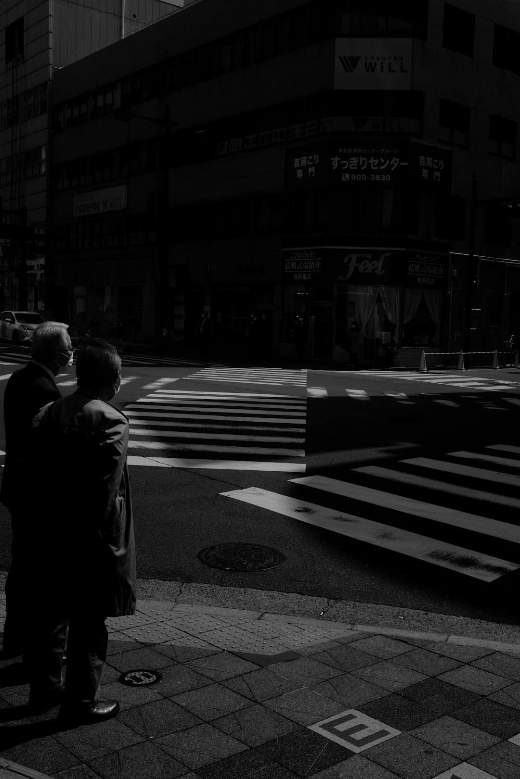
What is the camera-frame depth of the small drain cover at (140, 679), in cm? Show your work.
Edge pixels: (119, 677), (161, 677)
True size across the line of sight ~ 22.8 cm
Size in pixels = 161 - 119 = 42 px
Focal length ~ 770 px
Distance = focal length * true size / size in pixels = 770 * 22.8 / 42 = 418.0 cm
